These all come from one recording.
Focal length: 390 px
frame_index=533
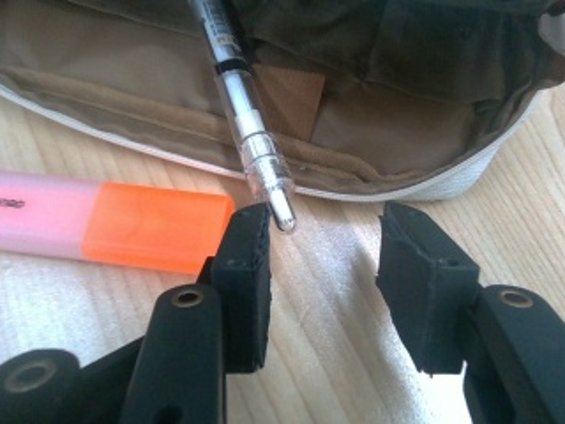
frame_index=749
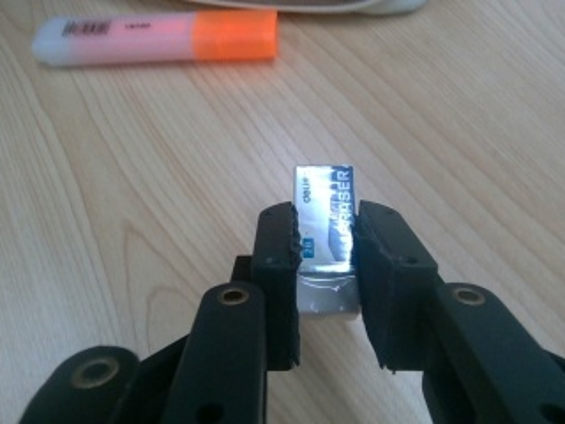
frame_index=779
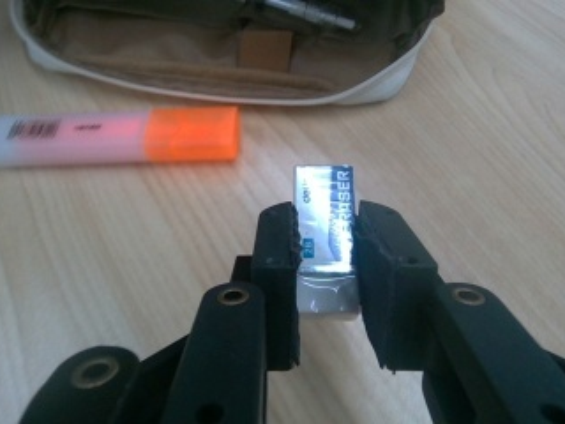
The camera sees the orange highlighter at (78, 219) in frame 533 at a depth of 115 mm.
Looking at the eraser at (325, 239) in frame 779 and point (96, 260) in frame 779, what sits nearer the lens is the eraser at (325, 239) in frame 779.
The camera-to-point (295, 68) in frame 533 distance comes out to 129 mm.
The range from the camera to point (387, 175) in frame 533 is 120 mm.
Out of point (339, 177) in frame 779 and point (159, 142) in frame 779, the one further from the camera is point (159, 142) in frame 779.
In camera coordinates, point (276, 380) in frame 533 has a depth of 110 mm.
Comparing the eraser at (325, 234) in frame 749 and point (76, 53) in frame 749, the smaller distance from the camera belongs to the eraser at (325, 234) in frame 749.
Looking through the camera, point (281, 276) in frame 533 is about 121 mm away.
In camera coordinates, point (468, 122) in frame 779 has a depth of 177 mm.
